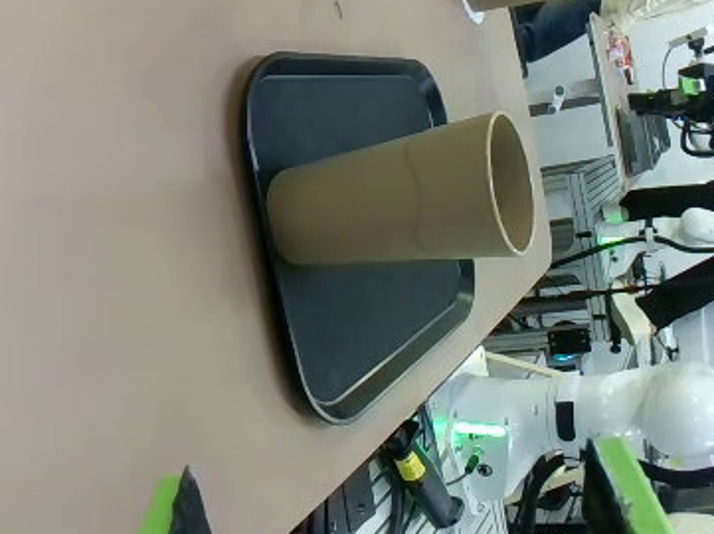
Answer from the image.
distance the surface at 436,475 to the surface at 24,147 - 70.4 centimetres
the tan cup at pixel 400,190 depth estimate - 40.4 centimetres
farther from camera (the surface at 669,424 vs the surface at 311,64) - the surface at 669,424
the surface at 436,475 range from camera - 87.8 centimetres
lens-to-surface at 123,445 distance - 33.9 centimetres
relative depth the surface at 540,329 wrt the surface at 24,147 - 188.6 centimetres
